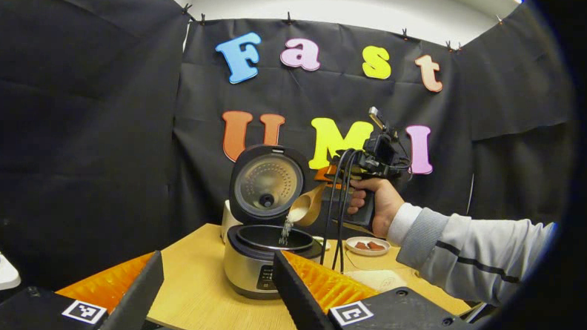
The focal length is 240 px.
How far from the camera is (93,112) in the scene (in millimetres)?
616

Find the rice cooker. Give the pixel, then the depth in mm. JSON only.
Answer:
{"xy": [266, 257], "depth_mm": 445}

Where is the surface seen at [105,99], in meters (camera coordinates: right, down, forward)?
(-0.702, -0.291, 0.661)

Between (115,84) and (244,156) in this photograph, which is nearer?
(244,156)

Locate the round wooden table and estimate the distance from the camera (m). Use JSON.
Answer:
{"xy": [199, 305], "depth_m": 0.388}

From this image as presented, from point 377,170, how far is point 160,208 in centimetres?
106.7

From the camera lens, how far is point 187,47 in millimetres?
1109

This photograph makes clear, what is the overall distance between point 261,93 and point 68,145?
0.948 metres

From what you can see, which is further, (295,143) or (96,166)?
(295,143)

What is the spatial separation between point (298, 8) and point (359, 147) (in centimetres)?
131.7

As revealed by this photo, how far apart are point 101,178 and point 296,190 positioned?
739 millimetres

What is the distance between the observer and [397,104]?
1172mm

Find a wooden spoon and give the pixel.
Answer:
[307, 205]

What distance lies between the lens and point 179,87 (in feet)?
3.595

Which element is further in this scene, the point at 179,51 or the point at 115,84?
the point at 179,51

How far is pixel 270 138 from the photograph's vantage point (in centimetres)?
116.3

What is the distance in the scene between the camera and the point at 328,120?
1177 millimetres

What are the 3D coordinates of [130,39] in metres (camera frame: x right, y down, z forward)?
(-0.653, -0.618, 0.691)

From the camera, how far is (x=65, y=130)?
0.513m

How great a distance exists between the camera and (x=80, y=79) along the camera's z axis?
52.1cm
